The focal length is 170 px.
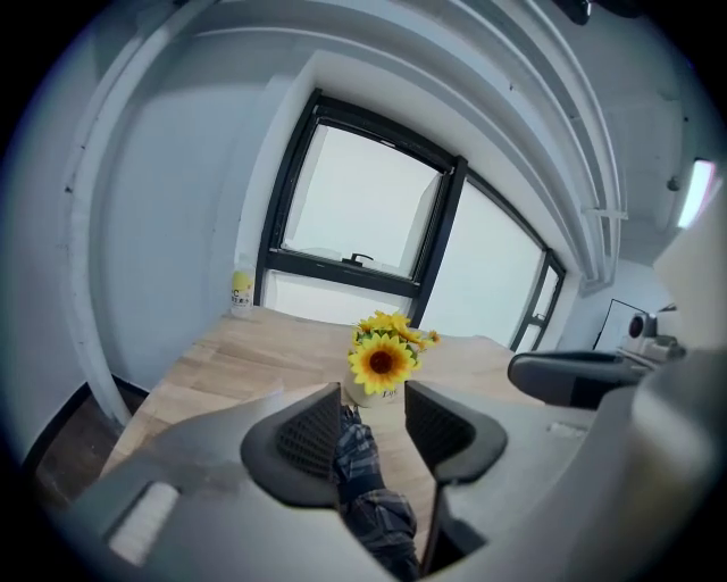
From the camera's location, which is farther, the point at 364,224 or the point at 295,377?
the point at 364,224

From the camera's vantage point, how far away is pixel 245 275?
441mm

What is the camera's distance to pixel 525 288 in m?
1.38

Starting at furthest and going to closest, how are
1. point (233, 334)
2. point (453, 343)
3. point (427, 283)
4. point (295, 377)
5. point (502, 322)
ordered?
point (502, 322), point (427, 283), point (453, 343), point (233, 334), point (295, 377)

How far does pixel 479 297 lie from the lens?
119.6 cm

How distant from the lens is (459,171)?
2.614ft

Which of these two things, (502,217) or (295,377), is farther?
(502,217)

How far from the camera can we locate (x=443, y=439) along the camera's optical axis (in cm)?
6.5

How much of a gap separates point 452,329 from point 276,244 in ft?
4.17

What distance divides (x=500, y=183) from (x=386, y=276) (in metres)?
1.01

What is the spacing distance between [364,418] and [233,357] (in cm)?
29.9

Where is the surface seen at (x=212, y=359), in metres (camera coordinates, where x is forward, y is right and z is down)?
(0.275, -0.317, 0.140)

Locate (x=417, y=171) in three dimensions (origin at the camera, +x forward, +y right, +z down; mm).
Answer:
(831, 297, -689)

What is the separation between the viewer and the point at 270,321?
50.2 cm

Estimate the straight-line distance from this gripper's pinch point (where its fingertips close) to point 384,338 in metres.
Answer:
0.15

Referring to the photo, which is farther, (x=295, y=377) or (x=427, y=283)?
(x=427, y=283)

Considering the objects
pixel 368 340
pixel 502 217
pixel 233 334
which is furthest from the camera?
pixel 502 217

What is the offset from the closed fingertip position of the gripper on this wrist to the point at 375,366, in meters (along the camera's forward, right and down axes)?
(0.139, 0.008, 0.060)

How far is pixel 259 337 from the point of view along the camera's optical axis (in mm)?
407

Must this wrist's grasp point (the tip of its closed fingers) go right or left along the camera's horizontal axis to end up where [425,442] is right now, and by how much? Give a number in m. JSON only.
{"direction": "right", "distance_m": 0.027}

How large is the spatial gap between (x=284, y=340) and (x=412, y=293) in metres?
0.76

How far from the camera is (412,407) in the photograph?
0.09 meters

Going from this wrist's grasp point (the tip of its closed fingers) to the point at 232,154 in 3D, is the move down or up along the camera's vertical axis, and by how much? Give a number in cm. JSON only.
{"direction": "up", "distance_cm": 48.2}

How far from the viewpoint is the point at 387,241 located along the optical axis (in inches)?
36.77

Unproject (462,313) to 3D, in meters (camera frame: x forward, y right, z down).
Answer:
(1.185, 0.736, 0.155)

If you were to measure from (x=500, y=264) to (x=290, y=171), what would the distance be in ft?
5.14

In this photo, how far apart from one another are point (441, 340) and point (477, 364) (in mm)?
188
